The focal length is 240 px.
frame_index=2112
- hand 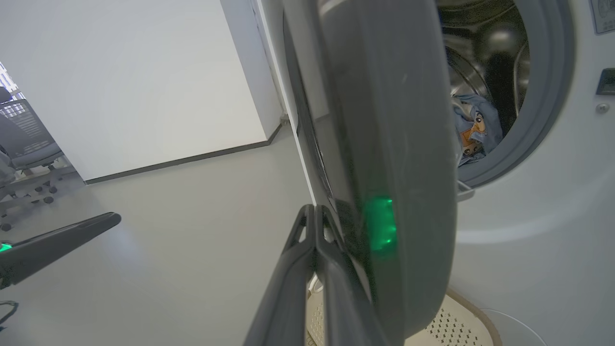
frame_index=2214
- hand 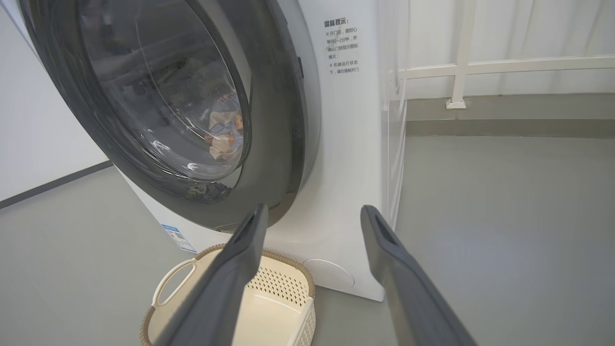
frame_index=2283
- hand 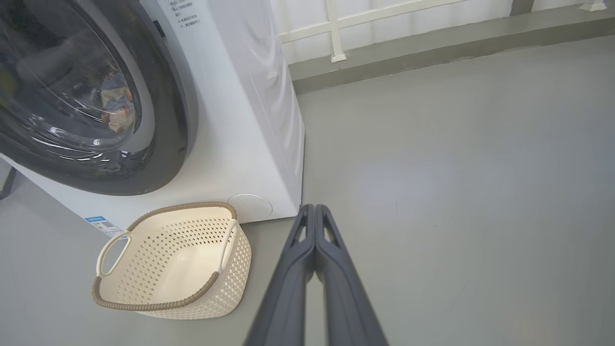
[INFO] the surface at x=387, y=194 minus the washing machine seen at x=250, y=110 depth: 18.4 centimetres
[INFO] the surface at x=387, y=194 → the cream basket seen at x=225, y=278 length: 38.9 centimetres
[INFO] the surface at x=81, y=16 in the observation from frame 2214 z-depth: 29.9 centimetres
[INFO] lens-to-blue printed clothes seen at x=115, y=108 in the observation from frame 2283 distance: 44.9 centimetres
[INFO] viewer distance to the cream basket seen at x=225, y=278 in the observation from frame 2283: 39.7 centimetres
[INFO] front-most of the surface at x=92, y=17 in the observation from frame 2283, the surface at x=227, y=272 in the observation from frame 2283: the surface at x=92, y=17 in the observation from frame 2283
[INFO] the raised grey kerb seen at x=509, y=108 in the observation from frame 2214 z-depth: 83.1 centimetres
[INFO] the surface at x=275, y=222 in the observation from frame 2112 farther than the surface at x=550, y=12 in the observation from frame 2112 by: 68.0 centimetres
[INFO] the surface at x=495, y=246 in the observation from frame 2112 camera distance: 28.9 centimetres
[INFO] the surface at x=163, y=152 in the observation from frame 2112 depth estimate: 167.8 centimetres
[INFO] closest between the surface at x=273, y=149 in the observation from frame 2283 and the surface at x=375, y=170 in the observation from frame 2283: the surface at x=273, y=149 in the observation from frame 2283
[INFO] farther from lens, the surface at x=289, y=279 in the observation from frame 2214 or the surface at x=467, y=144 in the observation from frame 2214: the surface at x=467, y=144 in the observation from frame 2214
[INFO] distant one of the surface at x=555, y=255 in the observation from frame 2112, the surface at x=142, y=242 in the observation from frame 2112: the surface at x=142, y=242 in the observation from frame 2112
